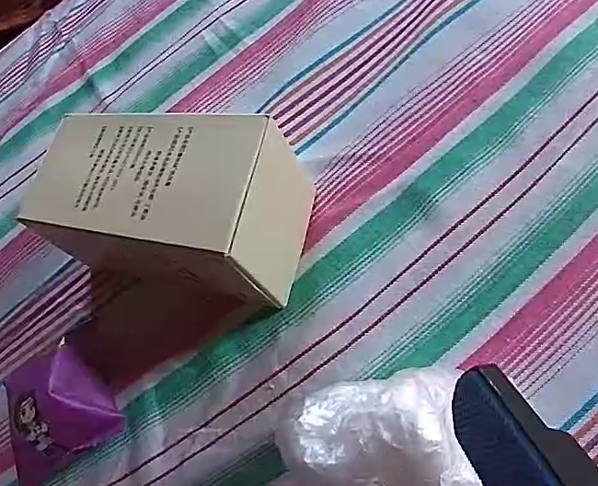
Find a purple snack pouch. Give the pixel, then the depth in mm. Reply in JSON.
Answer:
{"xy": [58, 412], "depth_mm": 181}

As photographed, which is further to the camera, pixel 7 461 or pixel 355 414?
pixel 7 461

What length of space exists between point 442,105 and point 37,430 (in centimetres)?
20.1

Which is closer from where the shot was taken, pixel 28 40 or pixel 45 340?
pixel 45 340

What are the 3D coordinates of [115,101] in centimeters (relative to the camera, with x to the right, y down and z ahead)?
(-9.7, -7.5, 28.4)

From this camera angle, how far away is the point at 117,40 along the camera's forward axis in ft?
1.01

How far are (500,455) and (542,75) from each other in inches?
6.70

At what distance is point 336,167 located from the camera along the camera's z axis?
0.23 m

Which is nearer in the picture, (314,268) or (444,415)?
(444,415)

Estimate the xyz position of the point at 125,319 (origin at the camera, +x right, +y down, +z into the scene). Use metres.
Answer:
(-0.072, 0.033, 0.228)

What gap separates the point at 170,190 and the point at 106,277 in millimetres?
80

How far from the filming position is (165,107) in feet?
0.90

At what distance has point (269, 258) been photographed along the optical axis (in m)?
0.19

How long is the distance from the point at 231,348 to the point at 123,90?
0.16m

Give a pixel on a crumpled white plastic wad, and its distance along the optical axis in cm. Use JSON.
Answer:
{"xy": [366, 445], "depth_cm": 13.9}

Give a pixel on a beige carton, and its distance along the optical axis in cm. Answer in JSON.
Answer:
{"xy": [173, 205], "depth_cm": 17.8}

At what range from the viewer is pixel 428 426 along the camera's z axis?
138mm

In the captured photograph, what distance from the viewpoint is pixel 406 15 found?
24.9cm

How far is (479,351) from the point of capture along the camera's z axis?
17.9 centimetres

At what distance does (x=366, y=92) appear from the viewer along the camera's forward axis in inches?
9.32
